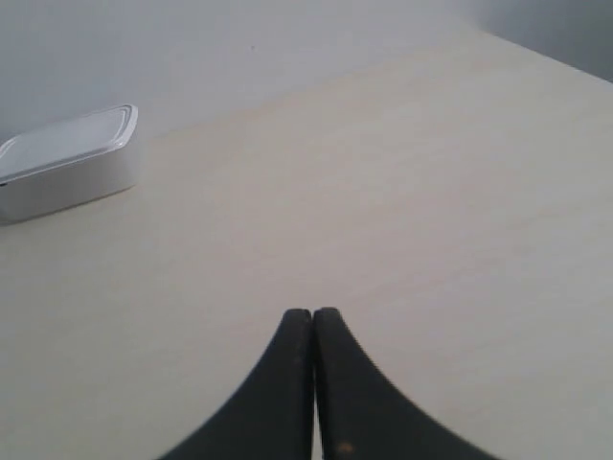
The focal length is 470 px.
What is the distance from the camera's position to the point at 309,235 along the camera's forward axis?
42.2 centimetres

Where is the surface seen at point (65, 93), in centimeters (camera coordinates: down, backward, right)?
(-15.6, -62.6, -31.5)

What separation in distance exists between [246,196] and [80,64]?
30.4cm

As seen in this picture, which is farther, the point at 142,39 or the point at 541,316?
the point at 142,39

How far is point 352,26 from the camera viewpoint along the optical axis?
66.2cm

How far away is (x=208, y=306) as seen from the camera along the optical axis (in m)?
0.38

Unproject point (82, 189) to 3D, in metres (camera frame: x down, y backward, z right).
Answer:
(-0.027, -0.563, -0.263)

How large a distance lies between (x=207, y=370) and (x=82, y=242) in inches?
9.88

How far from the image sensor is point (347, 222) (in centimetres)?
42.5

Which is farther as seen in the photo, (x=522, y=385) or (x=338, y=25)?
(x=338, y=25)

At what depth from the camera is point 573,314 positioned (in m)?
0.30

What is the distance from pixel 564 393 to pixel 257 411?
0.824 feet

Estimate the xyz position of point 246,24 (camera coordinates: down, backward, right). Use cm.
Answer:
(-24.7, -62.6, -7.7)

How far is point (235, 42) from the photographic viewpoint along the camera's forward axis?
0.64 meters

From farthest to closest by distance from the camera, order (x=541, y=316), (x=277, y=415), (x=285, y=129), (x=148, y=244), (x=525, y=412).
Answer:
(x=285, y=129)
(x=148, y=244)
(x=541, y=316)
(x=525, y=412)
(x=277, y=415)

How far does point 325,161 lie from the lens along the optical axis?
1.700 ft

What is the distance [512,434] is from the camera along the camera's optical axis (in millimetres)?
252

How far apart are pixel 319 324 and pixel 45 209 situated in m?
0.57

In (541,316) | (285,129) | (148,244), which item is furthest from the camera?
(285,129)

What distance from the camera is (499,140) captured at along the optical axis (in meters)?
0.47

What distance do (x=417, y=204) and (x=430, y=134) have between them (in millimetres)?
123

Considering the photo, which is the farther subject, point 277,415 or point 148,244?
point 148,244

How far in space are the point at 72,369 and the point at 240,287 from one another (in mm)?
139
